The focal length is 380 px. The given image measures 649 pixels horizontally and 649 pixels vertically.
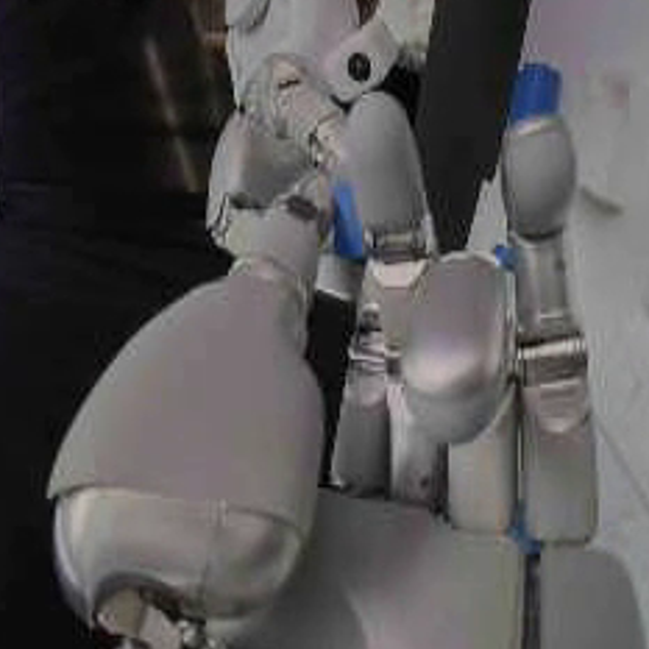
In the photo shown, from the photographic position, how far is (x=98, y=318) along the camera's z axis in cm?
110.5

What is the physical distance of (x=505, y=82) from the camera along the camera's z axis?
33.3 centimetres

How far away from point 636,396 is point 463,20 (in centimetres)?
46.3

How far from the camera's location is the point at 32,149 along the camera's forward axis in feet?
4.099

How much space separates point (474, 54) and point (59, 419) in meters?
1.067

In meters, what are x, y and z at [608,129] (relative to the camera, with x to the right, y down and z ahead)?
(0.173, -0.090, 0.176)

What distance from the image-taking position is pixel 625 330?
177 millimetres

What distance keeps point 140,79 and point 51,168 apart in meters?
0.558

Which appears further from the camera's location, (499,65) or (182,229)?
(182,229)

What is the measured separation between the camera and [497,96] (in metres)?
0.349

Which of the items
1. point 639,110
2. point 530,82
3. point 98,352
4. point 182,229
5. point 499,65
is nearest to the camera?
point 639,110

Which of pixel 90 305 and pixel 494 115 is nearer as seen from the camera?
pixel 494 115

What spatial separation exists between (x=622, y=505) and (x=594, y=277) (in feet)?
0.384

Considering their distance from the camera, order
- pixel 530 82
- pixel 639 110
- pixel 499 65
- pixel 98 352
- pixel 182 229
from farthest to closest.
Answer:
pixel 182 229 > pixel 98 352 > pixel 499 65 > pixel 530 82 > pixel 639 110

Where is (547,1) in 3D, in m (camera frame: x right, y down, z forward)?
(0.202, -0.225, 0.248)

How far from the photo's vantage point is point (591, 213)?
0.701 feet

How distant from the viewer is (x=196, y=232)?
1446mm

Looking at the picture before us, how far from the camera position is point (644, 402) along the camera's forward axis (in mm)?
158

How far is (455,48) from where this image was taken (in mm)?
464

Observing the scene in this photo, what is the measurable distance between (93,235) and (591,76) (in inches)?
68.33

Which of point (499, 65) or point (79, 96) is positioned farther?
point (79, 96)

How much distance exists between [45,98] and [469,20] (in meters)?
1.571

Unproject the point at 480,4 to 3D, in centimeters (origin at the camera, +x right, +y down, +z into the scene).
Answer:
(20.2, -32.3, 38.4)
